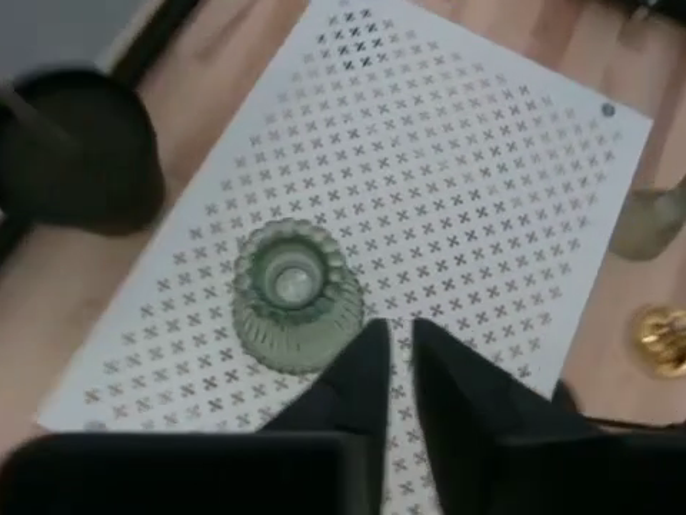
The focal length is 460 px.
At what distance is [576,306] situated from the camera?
269 mm

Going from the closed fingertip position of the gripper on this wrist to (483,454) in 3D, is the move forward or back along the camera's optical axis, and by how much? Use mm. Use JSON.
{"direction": "back", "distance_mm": 49}

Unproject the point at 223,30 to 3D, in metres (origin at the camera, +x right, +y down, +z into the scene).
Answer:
(-0.126, -0.240, 0.495)

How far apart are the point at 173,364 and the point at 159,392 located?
0.016 meters

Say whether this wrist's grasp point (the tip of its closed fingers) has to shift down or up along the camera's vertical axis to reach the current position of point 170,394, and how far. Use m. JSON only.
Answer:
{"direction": "down", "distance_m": 0.053}

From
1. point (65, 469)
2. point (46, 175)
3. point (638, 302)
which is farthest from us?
point (638, 302)

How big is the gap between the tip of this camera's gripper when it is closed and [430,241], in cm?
17.8

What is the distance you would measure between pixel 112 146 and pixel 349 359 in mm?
342

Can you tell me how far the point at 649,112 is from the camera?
0.498 m

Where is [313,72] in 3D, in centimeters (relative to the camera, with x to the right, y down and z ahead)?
(-1.9, -12.2, 30.7)

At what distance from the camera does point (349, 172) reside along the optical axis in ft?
0.950

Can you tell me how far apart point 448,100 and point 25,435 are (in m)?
0.416

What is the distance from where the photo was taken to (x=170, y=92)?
0.472 m

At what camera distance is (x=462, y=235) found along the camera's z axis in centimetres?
28.2

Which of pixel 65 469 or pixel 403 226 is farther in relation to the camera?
pixel 403 226

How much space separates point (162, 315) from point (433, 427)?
0.690 ft

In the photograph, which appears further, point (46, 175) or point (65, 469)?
point (46, 175)

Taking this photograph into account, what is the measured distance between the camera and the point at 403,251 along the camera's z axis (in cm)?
27.7

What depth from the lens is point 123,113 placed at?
1.176 ft

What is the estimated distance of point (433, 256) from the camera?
0.277 m

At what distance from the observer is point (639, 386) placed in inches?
16.38

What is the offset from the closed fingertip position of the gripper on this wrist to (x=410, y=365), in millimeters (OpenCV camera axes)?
(24, 41, 151)

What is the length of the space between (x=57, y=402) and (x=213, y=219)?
124 millimetres

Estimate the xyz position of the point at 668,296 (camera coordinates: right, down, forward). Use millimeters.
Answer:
(321, 39, 440)

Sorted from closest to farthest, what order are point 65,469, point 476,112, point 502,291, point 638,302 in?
1. point 65,469
2. point 502,291
3. point 476,112
4. point 638,302

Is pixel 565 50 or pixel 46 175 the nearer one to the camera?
pixel 46 175

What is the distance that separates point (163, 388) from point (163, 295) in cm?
5.1
